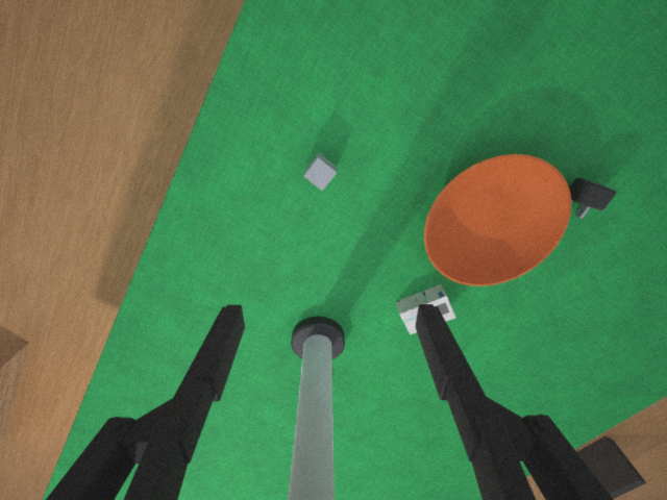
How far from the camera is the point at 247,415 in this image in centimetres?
64.1

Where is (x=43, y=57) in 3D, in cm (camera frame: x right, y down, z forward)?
(-81.2, -53.8, 88.5)

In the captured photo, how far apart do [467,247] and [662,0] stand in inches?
12.56

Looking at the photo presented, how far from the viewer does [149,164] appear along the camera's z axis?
3.376 ft

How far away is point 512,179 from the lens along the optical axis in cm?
40.5

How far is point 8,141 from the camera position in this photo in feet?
3.25

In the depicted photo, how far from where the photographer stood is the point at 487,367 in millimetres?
582

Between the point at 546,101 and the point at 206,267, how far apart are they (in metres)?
0.49

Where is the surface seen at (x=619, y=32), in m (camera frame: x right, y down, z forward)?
(0.305, -0.232, 0.338)

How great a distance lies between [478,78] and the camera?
357 mm

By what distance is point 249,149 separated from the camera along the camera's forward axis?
39.1cm

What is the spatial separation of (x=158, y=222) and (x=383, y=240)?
0.31 m

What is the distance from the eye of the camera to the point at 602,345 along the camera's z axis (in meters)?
0.56

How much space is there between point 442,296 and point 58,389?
1.94 m

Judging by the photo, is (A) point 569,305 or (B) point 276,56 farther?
(A) point 569,305

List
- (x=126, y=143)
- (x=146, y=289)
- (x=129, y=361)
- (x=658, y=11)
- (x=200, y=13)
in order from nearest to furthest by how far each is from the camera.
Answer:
1. (x=658, y=11)
2. (x=146, y=289)
3. (x=129, y=361)
4. (x=200, y=13)
5. (x=126, y=143)
